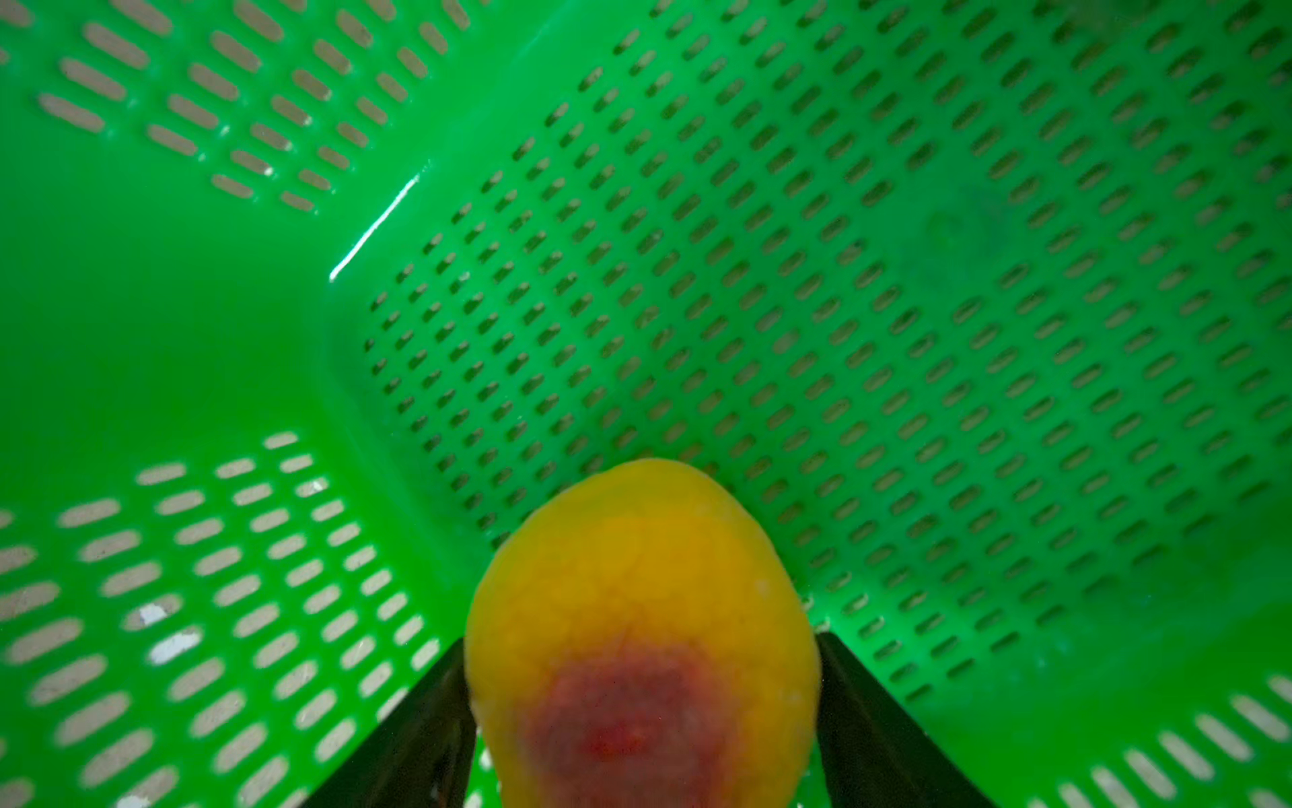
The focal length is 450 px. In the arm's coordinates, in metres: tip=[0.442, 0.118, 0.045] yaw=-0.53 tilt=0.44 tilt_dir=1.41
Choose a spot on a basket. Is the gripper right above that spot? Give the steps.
Basket: at (414, 259)
Going straight down, the gripper lands at: (646, 661)
Gap right in the picture ≈ -0.071 m
Gap up in the picture ≈ 0.086 m
Picture right, in the arm's axes = (cos(yaw), sin(yaw)) = (cos(-0.53), sin(-0.53)) = (0.863, -0.506)
Picture up, in the arm's axes = (-sin(yaw), cos(yaw)) = (0.506, 0.863)
Move = gap right × picture right + gap up × picture up = -0.071 × (0.863, -0.506) + 0.086 × (0.506, 0.863) = (-0.018, 0.110) m
New position = tip + move = (0.442, 0.118) + (-0.018, 0.110) = (0.424, 0.228) m
Length of the move = √((-0.018)² + 0.110²) = 0.111 m
Lined up (within 0.02 m)? 0.111 ≥ 0.02, so no
